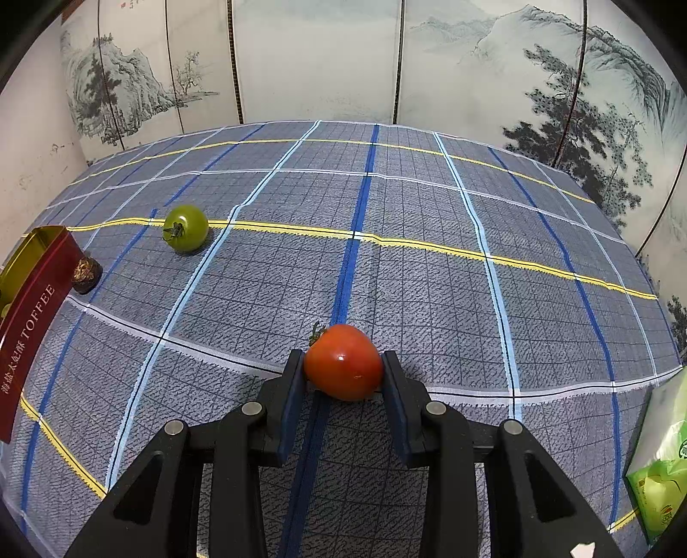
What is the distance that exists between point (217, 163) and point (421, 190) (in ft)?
0.864

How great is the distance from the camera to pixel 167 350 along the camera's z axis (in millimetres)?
128

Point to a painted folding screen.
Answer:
(322,60)

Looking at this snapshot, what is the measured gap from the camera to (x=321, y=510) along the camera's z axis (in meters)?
0.082

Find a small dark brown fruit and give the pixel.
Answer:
[87,274]

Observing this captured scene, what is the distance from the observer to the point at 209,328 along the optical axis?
14.0cm

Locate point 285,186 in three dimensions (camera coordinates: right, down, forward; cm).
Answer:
(-5.5, -10.3, 24.2)

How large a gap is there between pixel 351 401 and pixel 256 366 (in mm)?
52

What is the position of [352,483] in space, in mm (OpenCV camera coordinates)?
(5, 82, 91)

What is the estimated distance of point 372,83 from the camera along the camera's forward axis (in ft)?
1.886

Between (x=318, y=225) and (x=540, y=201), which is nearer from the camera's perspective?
(x=318, y=225)

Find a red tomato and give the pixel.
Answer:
[344, 363]

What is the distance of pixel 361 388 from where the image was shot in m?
0.101

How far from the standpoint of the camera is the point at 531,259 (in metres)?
0.181

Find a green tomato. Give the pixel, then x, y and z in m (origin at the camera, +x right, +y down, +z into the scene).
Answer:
(186,228), at (-0.111, -0.045, 0.161)

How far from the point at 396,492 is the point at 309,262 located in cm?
14.3

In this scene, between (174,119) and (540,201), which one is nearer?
(540,201)

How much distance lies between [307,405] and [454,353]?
0.081m

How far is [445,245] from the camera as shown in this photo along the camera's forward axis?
18.7cm

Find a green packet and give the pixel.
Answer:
(661, 477)

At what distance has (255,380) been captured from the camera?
0.121 meters

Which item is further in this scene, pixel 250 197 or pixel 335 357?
pixel 250 197

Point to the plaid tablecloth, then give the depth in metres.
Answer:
(430, 266), 0.172 metres
